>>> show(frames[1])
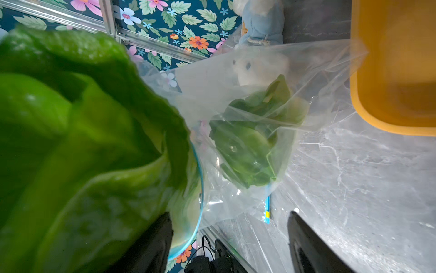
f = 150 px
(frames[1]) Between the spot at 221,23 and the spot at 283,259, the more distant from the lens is the spot at 221,23.
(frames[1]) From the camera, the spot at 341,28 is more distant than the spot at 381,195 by 5 cm.
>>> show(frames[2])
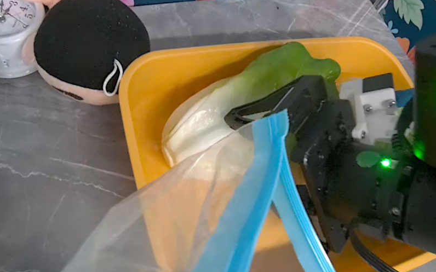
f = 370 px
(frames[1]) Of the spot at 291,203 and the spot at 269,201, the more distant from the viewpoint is the spot at 269,201.
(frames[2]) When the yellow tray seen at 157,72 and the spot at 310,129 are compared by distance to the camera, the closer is the spot at 310,129.
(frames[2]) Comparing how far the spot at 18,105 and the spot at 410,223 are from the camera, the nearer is the spot at 410,223.
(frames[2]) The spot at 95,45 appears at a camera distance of 33 cm.
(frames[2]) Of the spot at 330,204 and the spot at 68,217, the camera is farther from the spot at 68,217.
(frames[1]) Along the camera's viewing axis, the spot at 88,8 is 52 cm out.
